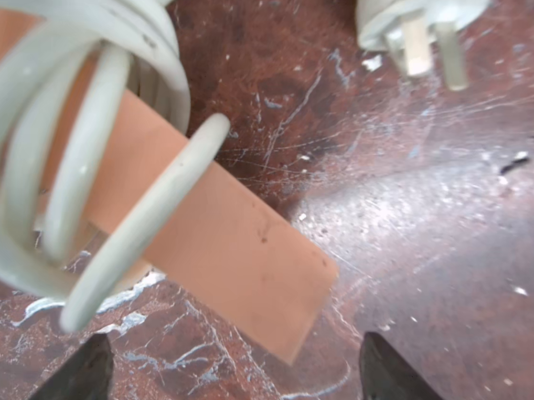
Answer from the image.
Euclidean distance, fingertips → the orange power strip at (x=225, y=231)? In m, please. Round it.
About 0.04 meters
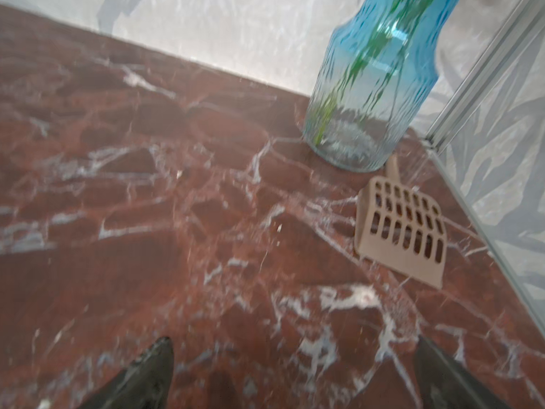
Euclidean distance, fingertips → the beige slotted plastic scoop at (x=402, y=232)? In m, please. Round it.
About 0.17 meters
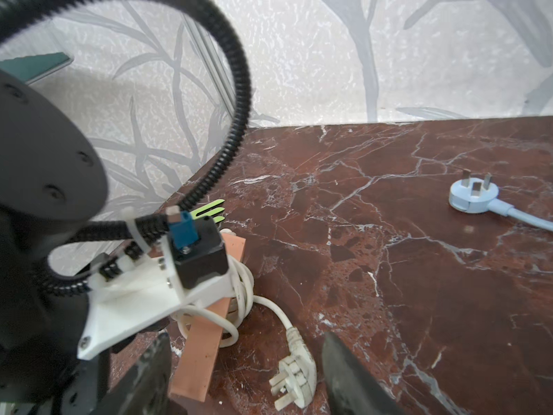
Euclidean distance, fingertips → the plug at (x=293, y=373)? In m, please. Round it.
About 0.13 meters
